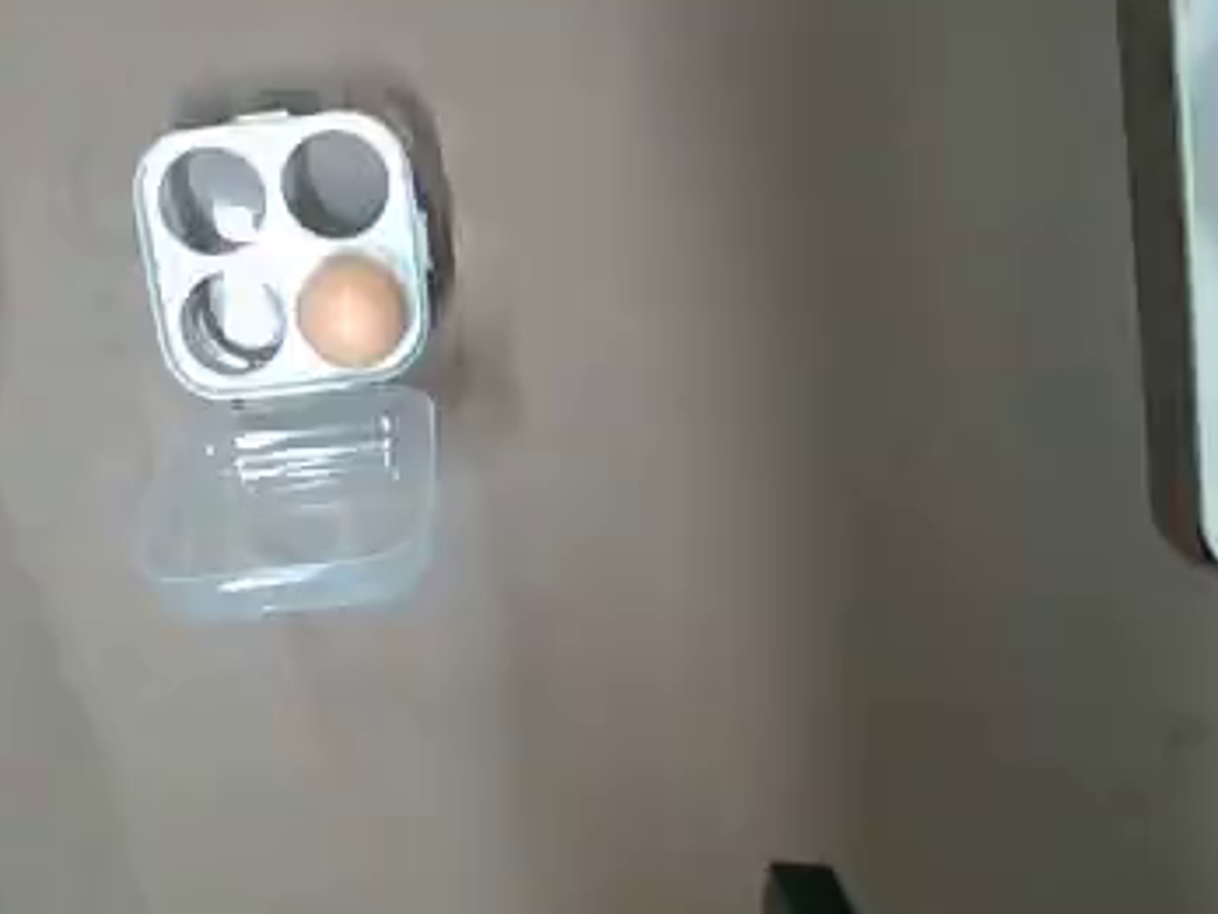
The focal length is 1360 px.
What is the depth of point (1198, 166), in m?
0.514
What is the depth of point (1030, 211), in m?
0.523
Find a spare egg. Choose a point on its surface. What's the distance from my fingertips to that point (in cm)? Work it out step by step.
Where the fingertips would meet: pixel (375, 884), depth ≈ 15.6 cm
Spare egg: pixel (348, 309), depth ≈ 48.9 cm
Forward = object depth - fingertip depth = 48.9 - 15.6 = 33.3 cm
Right of the fingertips ≈ -2.7 cm
Down from the fingertips ≈ -9.9 cm
Straight-line distance = √(forward² + right² + down²) = √(33.3² + (-2.7)² + (-9.9)²) = 34.8 cm
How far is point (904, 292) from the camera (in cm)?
53.3
